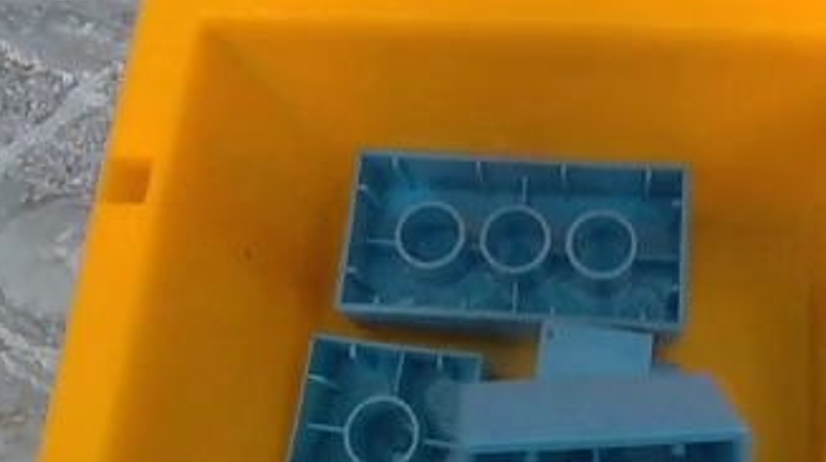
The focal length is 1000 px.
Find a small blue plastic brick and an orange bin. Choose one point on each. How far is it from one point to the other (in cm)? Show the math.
Small blue plastic brick: at (476, 243), depth ≈ 18.3 cm
Orange bin: at (817, 104), depth ≈ 15.2 cm
Difference in the image plane ≈ 6.0 cm
Depth difference = 18.3 − 15.2 = 3.1 cm
Total distance = √(difference in the image plane² + depth difference²) = √(6.0² + 3.1²) = 6.8 cm
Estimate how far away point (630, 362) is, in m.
0.166
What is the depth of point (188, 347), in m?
0.141
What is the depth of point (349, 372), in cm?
17.8
